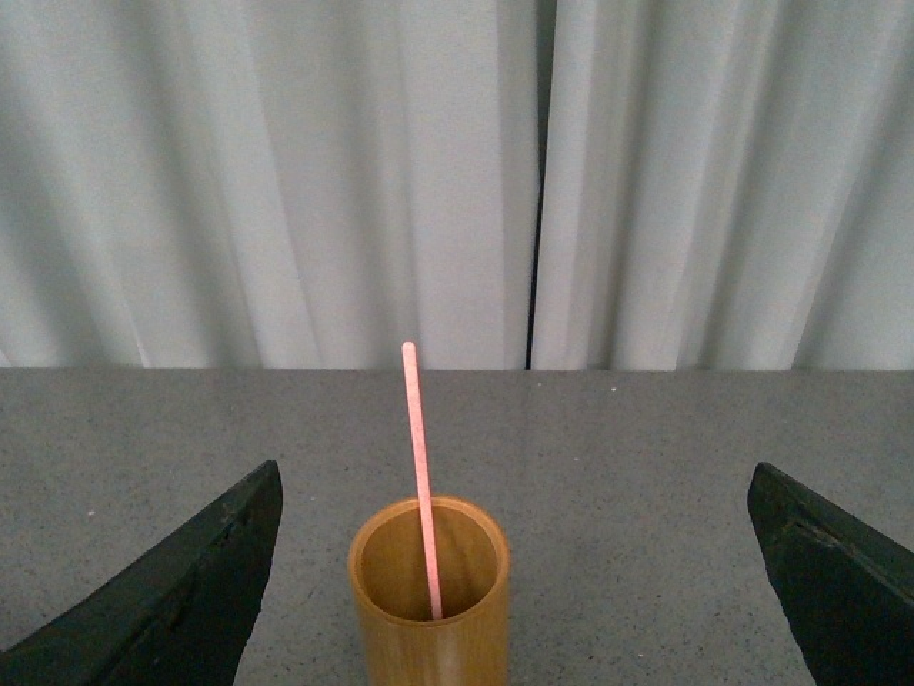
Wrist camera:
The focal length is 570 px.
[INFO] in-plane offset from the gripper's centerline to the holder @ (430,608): 25 mm left, then 233 mm down
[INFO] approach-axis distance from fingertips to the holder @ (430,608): 140 mm
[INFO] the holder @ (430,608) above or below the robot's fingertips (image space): below
